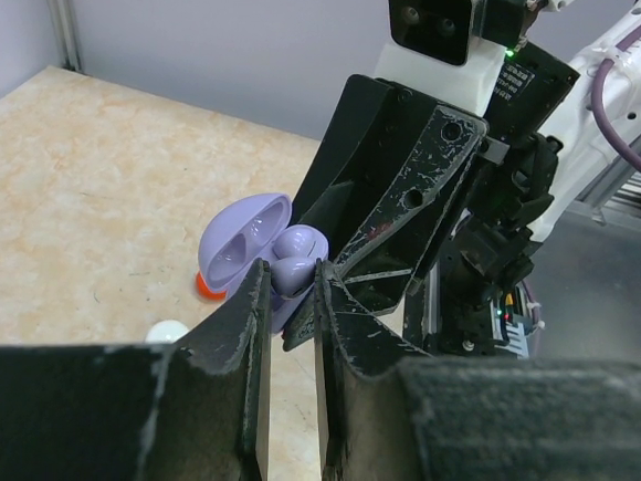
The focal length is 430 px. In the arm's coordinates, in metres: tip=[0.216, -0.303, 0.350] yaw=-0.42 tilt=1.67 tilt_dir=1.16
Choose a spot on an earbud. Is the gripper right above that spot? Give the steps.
Earbud: at (291, 273)
Spot straight below the gripper: (289, 303)
Gap right in the image: about -0.001 m
Gap up in the image: about 0.000 m
Image right, in the arm's axes = (cos(yaw), sin(yaw)) = (cos(-0.42), sin(-0.42)) = (0.913, -0.408)
Image up, in the arm's axes = (-sin(yaw), cos(yaw)) = (0.408, 0.913)
Move = gap right * image right + gap up * image up = -0.001 * (0.913, -0.408) + 0.000 * (0.408, 0.913) = (-0.001, 0.000) m
Goal = tip + move = (0.216, -0.303) + (-0.001, 0.000) = (0.215, -0.303) m
Length of the move = sqrt((-0.001)^2 + 0.000^2) = 0.001 m
Lined up (within 0.02 m)? 0.001 < 0.02, so yes
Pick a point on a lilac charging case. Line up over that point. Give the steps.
Lilac charging case: at (239, 237)
Spot straight below the gripper: (289, 303)
Gap right in the image: about -0.021 m
Gap up in the image: about 0.012 m
Image right, in the arm's axes = (cos(yaw), sin(yaw)) = (cos(-0.42), sin(-0.42)) = (0.913, -0.408)
Image up, in the arm's axes = (-sin(yaw), cos(yaw)) = (0.408, 0.913)
Move = gap right * image right + gap up * image up = -0.021 * (0.913, -0.408) + 0.012 * (0.408, 0.913) = (-0.014, 0.020) m
Goal = tip + move = (0.216, -0.303) + (-0.014, 0.020) = (0.202, -0.283) m
Length of the move = sqrt((-0.014)^2 + 0.020^2) = 0.024 m
Lined up before the move (within 0.02 m)? 0.024 >= 0.02, so no
